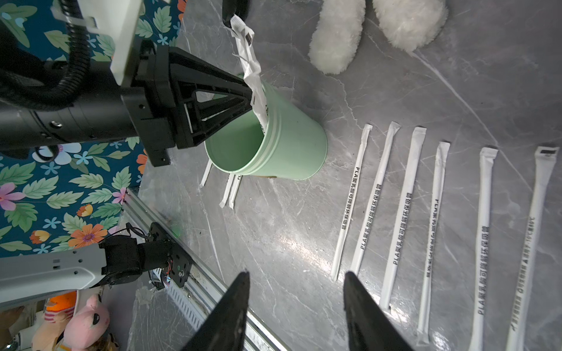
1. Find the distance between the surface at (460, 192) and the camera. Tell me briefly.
I'd say 0.235 meters.
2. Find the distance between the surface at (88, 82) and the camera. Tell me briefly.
I'd say 0.141 meters.
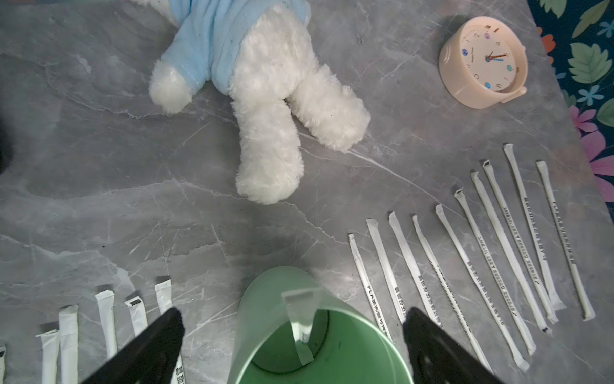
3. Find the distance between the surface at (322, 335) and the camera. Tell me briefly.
I'd say 0.260 meters.
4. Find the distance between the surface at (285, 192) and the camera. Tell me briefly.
I'd say 0.241 meters.
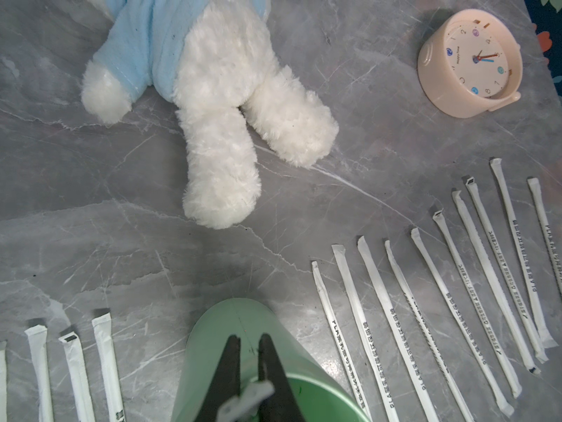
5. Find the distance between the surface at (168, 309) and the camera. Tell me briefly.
I'd say 0.222 meters.
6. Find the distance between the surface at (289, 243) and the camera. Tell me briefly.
I'd say 0.268 meters.
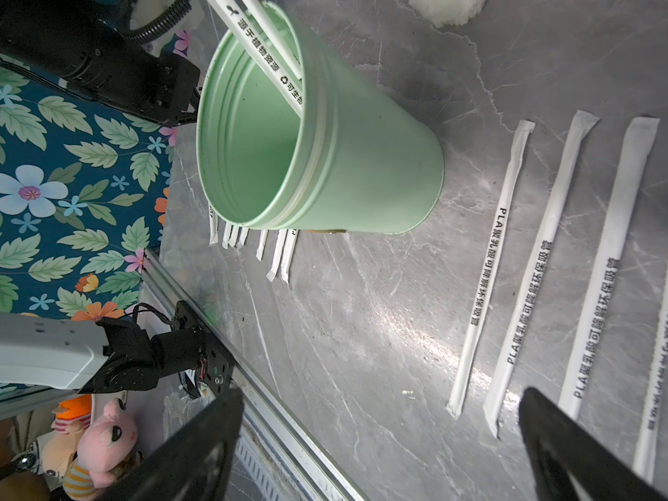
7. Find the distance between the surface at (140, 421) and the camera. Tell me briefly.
I'd say 0.744 meters.
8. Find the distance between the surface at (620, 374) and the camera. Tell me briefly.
I'd say 0.157 meters.
